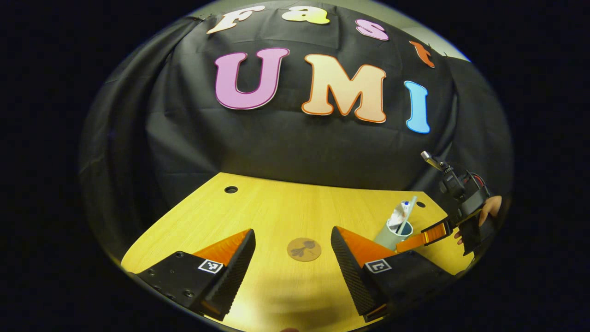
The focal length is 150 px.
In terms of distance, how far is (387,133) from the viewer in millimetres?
515

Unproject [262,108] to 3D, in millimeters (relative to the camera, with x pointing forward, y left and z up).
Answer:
(483, 114, 250)

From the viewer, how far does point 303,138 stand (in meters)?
0.542

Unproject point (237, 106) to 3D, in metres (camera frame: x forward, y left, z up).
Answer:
(0.469, 0.212, 0.263)

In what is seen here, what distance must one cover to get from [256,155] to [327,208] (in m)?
0.352

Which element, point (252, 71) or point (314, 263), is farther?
point (252, 71)

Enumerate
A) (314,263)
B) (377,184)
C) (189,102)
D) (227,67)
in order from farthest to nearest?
1. (377,184)
2. (189,102)
3. (227,67)
4. (314,263)

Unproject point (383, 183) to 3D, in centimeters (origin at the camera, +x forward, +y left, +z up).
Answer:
(61.4, -42.8, -8.0)

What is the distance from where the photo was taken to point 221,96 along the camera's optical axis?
17.47 inches

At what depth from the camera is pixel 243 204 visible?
0.447 m

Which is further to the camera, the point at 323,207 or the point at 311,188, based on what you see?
the point at 311,188

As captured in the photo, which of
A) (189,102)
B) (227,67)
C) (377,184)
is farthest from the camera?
(377,184)

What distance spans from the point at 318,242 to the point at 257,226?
0.540 ft

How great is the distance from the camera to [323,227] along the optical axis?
383mm

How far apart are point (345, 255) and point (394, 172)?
654mm

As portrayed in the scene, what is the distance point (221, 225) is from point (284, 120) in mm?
441

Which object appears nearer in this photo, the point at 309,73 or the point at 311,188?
the point at 309,73

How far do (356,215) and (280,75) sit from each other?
618mm

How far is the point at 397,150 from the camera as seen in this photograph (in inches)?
21.13

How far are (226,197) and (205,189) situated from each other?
0.107m

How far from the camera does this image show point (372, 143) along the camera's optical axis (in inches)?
21.27

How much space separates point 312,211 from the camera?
45.6 cm

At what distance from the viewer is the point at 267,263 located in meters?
0.248
